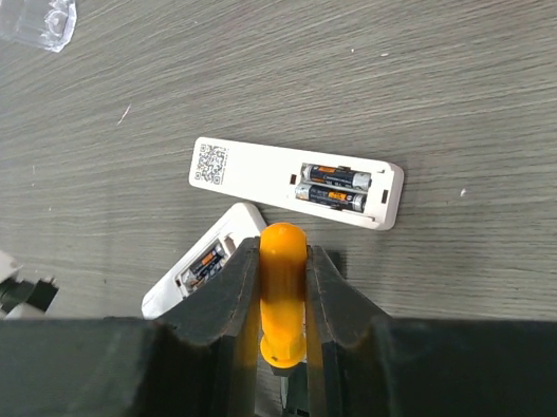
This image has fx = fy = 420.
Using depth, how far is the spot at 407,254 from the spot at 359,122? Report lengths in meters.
0.080
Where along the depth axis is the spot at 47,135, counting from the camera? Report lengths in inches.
18.8
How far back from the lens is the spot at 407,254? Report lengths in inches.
8.6
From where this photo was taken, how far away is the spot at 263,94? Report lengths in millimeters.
285
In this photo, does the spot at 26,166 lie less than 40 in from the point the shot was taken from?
Yes.
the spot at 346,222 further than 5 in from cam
Yes.
